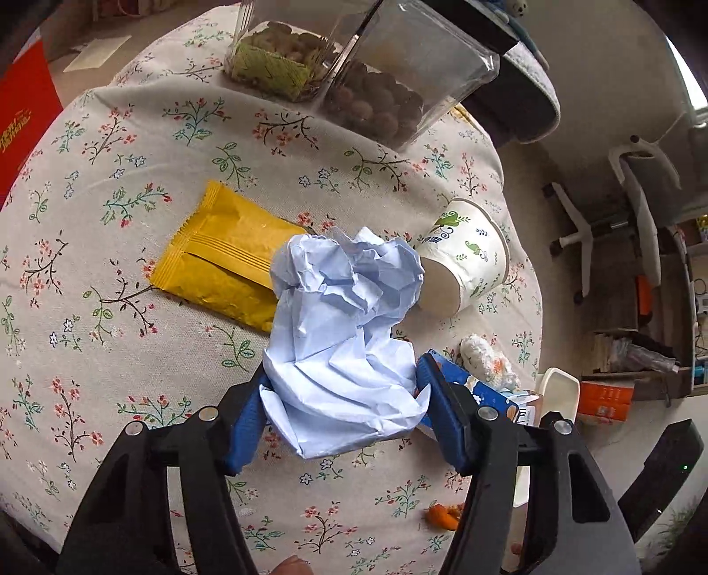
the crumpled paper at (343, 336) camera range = 102 mm
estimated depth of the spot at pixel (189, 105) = 143 mm
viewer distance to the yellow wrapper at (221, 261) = 141 mm
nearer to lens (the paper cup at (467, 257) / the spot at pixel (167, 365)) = the spot at pixel (167, 365)
